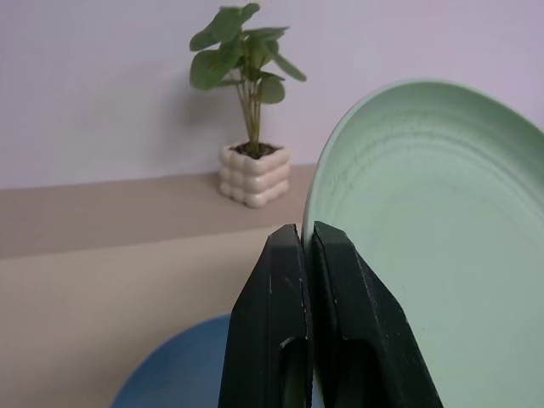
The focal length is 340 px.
As far as I can tell, the spot at pixel (x=410, y=161) is 0.16 meters from the camera.
The camera is separated from the spot at pixel (x=535, y=207) by 0.18 meters.
In camera coordinates, the spot at pixel (x=482, y=365) has a depth of 0.12 meters.
From the camera's viewpoint, the closer of the spot at pixel (x=396, y=104) and the spot at pixel (x=495, y=374) is the spot at pixel (x=495, y=374).
Measured from the camera, the closer of the spot at pixel (x=476, y=348) and the spot at pixel (x=480, y=271) is the spot at pixel (x=476, y=348).
Measured in 3D, the distance from the spot at pixel (x=476, y=348) to the spot at pixel (x=396, y=104) is 0.10 meters.
The spot at pixel (x=410, y=161) and the spot at pixel (x=495, y=374) are 0.09 meters apart.
